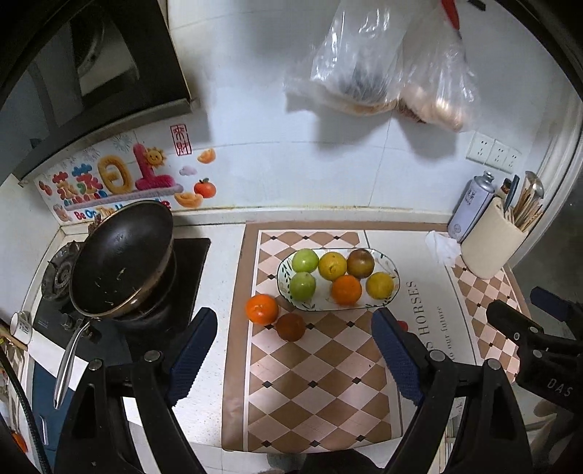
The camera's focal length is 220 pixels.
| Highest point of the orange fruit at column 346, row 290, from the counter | 57 mm. |
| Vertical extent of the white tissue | 17 mm. |
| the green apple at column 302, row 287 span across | 50 mm. |
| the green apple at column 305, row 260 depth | 465 mm. |
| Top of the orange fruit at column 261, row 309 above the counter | 48 mm. |
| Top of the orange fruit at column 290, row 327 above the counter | 49 mm. |
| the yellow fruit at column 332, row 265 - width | 61 mm. |
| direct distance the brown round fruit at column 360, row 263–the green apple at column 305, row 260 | 116 mm. |
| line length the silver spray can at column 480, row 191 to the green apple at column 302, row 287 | 542 mm. |
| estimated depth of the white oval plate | 455 mm. |
